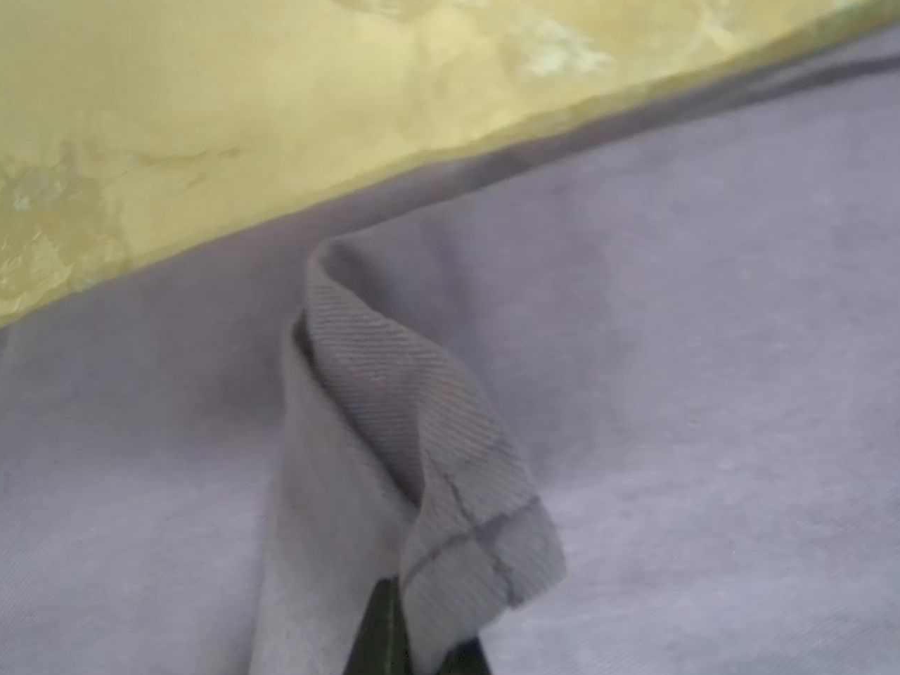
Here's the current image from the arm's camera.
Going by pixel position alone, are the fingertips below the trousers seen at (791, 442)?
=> yes
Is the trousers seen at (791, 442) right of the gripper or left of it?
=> right
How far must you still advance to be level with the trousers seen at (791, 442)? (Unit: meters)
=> 0.029 m
